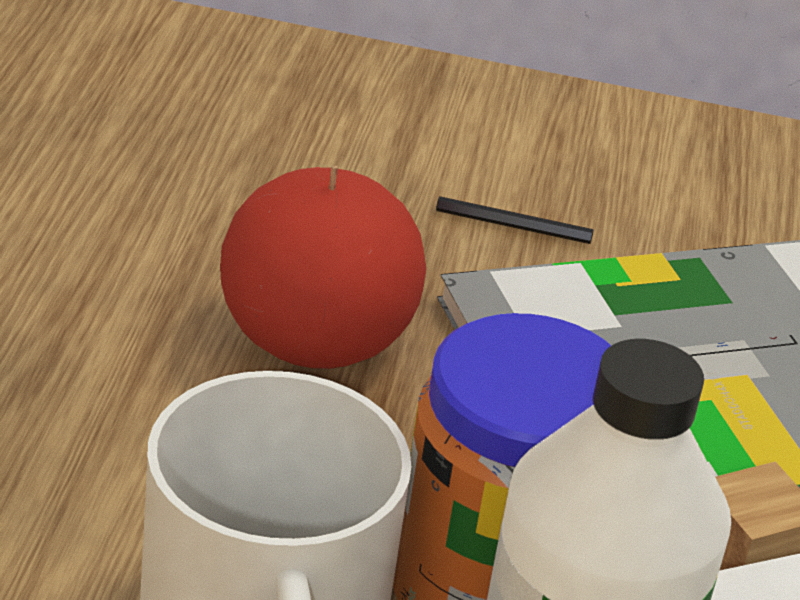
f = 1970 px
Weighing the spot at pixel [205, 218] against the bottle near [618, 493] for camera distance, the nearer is the bottle near [618, 493].
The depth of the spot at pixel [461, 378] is sixty-five centimetres.
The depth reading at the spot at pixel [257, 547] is sixty-one centimetres.
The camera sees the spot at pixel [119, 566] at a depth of seventy-one centimetres.
